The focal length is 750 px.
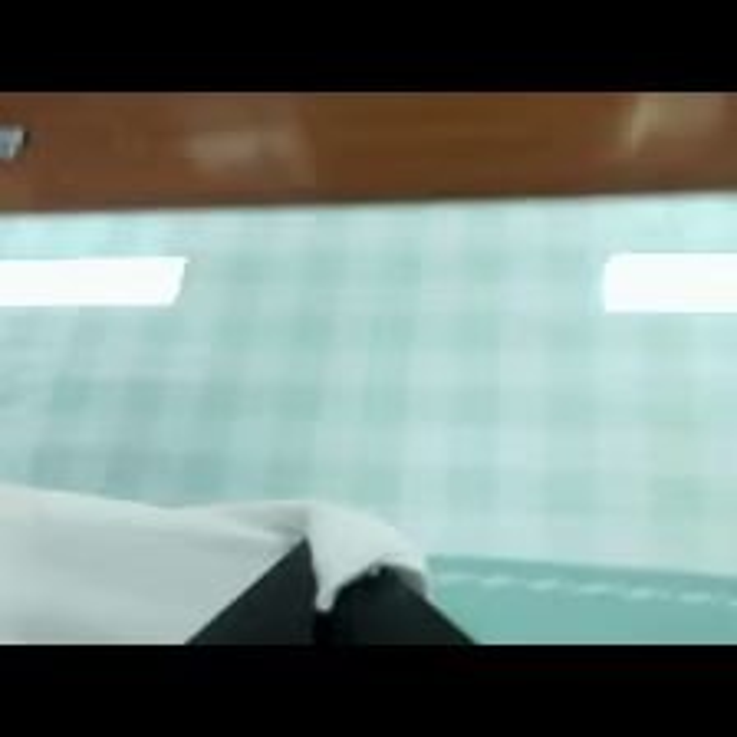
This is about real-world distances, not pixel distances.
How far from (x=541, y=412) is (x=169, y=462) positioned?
0.323 metres

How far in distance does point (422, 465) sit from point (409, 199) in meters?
0.276

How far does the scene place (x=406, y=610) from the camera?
14.5 cm

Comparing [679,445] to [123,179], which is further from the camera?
[123,179]

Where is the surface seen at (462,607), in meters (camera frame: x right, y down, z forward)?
(0.107, 0.149, 0.567)

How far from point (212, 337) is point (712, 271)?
0.443m

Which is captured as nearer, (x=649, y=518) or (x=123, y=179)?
(x=649, y=518)

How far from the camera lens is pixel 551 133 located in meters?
0.730

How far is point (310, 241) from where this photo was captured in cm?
73.9

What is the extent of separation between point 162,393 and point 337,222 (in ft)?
0.784

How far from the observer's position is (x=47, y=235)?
0.812m

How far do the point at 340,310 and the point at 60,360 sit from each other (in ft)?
0.919

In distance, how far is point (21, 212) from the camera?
0.834 metres

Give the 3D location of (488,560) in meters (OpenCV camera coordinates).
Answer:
(0.129, 0.116, 0.577)

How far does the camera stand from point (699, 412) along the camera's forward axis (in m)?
0.590

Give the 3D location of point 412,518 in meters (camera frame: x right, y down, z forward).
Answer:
(0.074, 0.087, 0.604)

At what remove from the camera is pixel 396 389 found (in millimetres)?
656

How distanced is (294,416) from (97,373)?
206 mm

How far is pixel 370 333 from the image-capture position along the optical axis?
2.245 feet

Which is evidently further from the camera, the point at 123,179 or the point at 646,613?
the point at 123,179

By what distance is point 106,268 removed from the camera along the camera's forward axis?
778 millimetres
